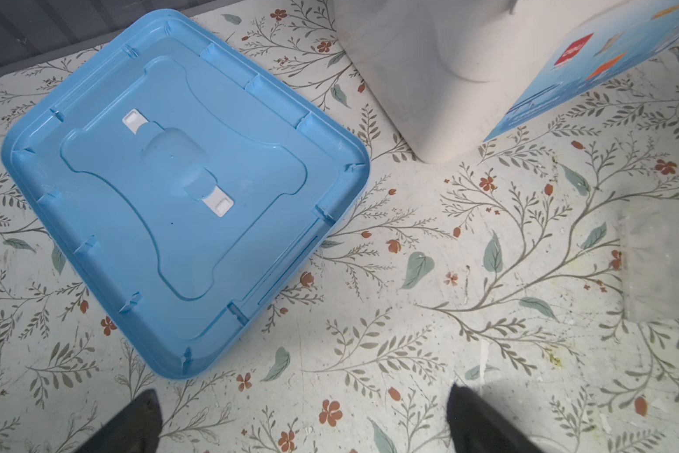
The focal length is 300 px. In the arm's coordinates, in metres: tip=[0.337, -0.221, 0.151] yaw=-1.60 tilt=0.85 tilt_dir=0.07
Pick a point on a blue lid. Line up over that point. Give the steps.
Blue lid: pixel (184, 191)
Where the gripper would land: (322, 380)
Offset right in the picture ≈ -0.127 m
Offset up in the picture ≈ 0.152 m
Picture right, in the arm's axes = (cos(yaw), sin(yaw)) = (cos(-1.60), sin(-1.60)) = (-0.029, -1.000)
Picture up, in the arm's axes = (-sin(yaw), cos(yaw)) = (1.000, -0.029)
Move = offset right × picture right + offset up × picture up = -0.127 × (-0.029, -1.000) + 0.152 × (1.000, -0.029) = (0.156, 0.123) m
Target = tip + move = (0.337, -0.221) + (0.156, 0.123) = (0.493, -0.098) m
Distance to move = √(0.156² + 0.123²) = 0.199 m
Lined up already (within 0.02 m)? 0.199 ≥ 0.02, so no
